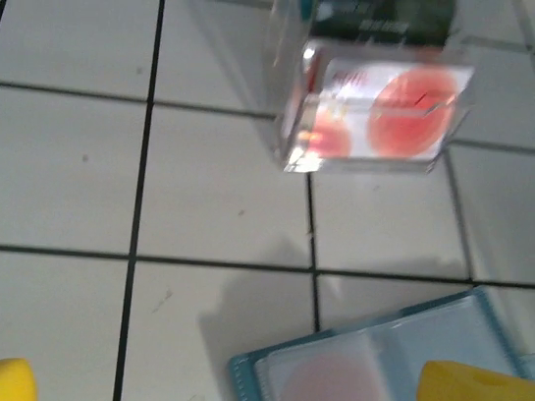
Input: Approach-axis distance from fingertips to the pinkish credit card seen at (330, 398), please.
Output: Looks like 6.5cm.
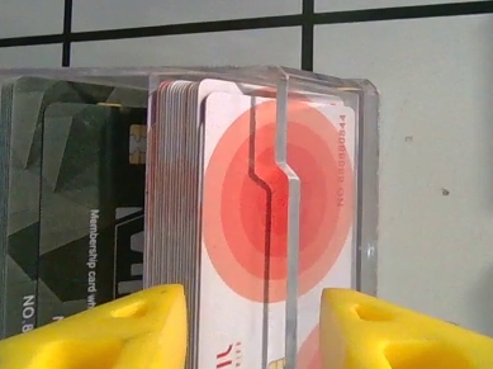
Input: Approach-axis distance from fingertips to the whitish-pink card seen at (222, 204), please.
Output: Looks like 2.8cm.
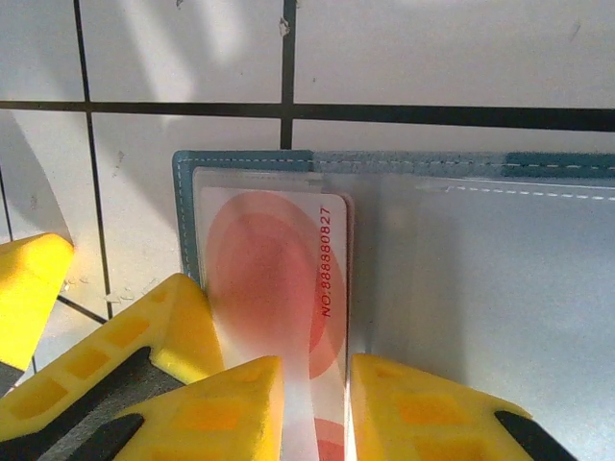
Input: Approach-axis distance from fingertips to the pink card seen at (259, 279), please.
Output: Looks like 2.4cm.
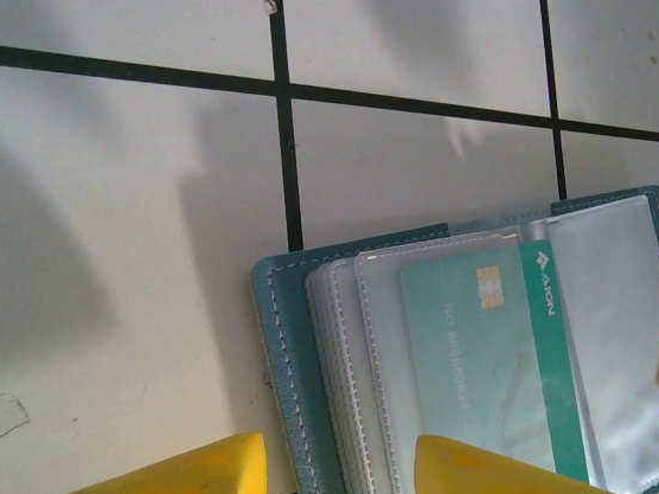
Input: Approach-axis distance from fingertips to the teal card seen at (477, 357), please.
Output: Looks like 3.5cm.
